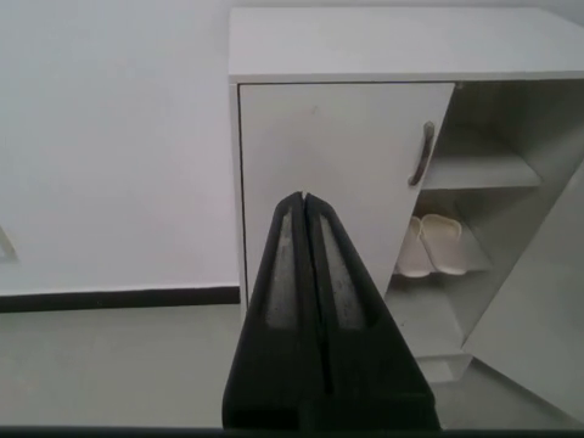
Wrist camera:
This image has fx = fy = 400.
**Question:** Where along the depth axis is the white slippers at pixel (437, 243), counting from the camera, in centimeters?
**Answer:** Maybe 83.1 centimeters.

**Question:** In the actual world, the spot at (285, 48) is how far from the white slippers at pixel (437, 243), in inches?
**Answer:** It's about 21.0 inches.

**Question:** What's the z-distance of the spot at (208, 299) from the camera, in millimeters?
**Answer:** That's 1090 millimeters.

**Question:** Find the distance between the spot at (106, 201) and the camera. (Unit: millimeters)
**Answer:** The depth is 843 millimeters.

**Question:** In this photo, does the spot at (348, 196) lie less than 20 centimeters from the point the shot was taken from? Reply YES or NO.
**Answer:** NO

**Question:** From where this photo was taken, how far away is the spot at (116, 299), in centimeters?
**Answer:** 104.7 centimeters or so.

